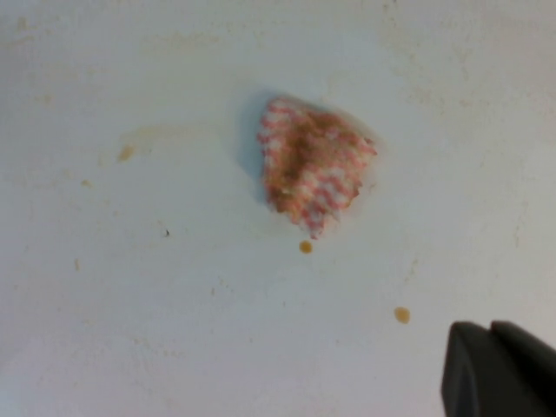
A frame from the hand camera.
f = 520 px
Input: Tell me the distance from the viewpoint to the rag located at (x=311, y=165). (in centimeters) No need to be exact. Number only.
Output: 45
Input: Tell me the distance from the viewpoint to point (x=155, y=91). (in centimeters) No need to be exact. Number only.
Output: 48
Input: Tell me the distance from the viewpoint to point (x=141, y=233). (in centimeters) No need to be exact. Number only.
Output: 46
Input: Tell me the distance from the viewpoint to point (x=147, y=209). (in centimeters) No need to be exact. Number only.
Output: 46
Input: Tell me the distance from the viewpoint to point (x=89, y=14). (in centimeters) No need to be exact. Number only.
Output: 49
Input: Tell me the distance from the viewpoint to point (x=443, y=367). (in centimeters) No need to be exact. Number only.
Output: 44
